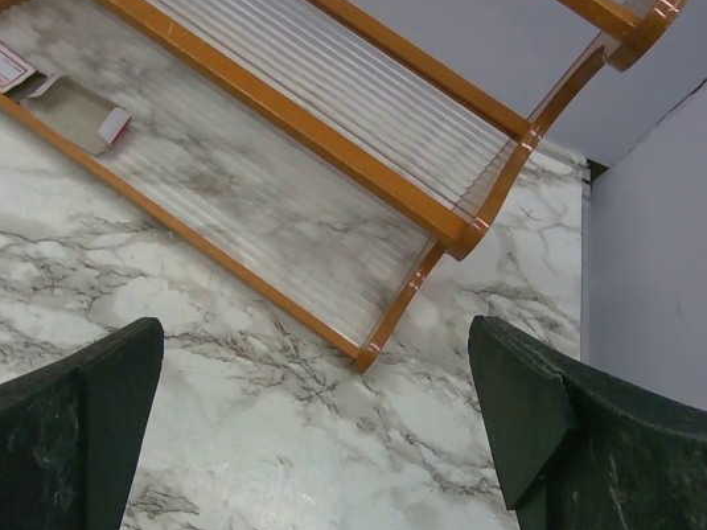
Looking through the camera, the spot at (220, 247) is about 17.5 in away.
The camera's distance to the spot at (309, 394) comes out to 16.1 in.
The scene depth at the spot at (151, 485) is 13.5 in.
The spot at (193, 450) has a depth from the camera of 14.3 in.
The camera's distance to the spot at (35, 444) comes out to 3.3 in.
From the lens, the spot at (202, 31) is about 13.7 in away.
